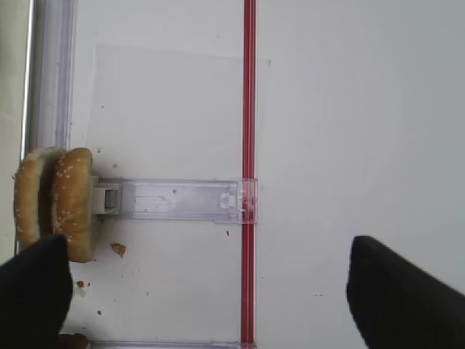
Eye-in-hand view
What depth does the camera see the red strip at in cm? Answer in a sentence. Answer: Relative to the camera, the red strip sits at a depth of 33 centimeters.
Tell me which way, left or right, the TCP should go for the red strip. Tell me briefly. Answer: The red strip is positioned to the gripper's right.
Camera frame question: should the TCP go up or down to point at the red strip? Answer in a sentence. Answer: To line up on the red strip, the camera view shows the gripper should go down.
